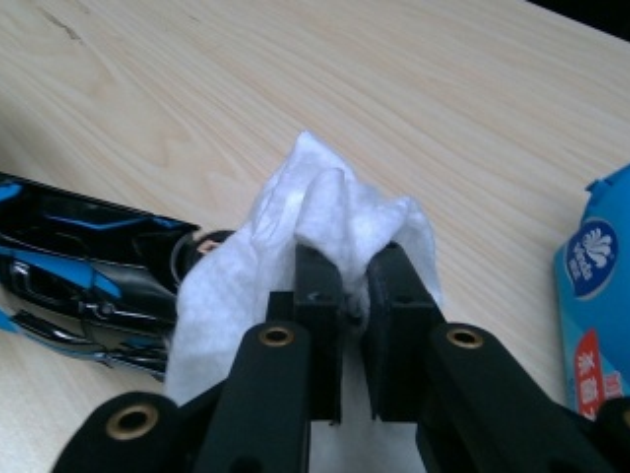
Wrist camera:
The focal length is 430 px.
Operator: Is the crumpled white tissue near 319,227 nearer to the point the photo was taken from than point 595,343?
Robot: Yes
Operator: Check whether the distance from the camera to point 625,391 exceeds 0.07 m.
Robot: Yes
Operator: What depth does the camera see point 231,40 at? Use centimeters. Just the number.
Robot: 30.8
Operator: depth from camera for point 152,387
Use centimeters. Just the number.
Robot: 15.4
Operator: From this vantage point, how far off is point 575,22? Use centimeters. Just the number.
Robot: 37.4
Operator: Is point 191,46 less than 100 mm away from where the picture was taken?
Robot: No
